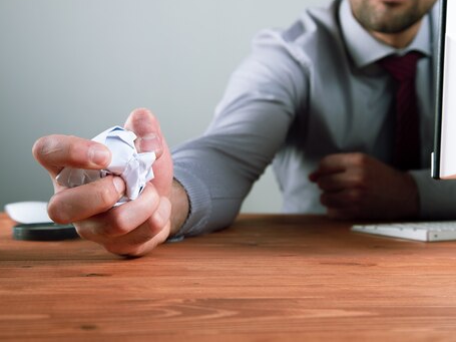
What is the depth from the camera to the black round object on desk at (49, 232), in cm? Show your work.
Edge pixels: (12, 231), (76, 231)
Real span parallel to the image plane: about 8.6 cm
Span in the image = 76 - 12 = 64 px
Focal length: about 640 px
Distance from the camera = focal length * real span / span in the image = 640 * 8.6 / 64 = 86.0 cm
